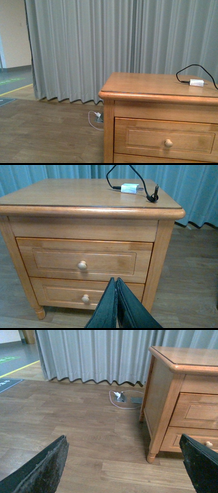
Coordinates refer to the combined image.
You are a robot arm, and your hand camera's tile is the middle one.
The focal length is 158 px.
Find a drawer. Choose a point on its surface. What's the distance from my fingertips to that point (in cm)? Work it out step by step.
Where the fingertips would meet: at (111, 281), depth ≈ 10.0 cm
Drawer: at (52, 260), depth ≈ 46.3 cm
Forward = object depth − fingertip depth = 46.3 − 10.0 = 36.3 cm
Right of the fingertips ≈ -14.6 cm
Down from the fingertips ≈ 2.0 cm
Total distance = √(forward² + right² + down²) = √(36.3² + (-14.6)² + 2.0²) = 39.2 cm
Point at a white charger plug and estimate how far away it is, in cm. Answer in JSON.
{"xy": [130, 188], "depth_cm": 45.5}
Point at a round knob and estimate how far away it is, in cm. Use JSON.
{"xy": [82, 264], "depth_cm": 43.7}
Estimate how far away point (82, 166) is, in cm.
117.0
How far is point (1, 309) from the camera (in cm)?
70.7
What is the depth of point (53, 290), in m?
0.536
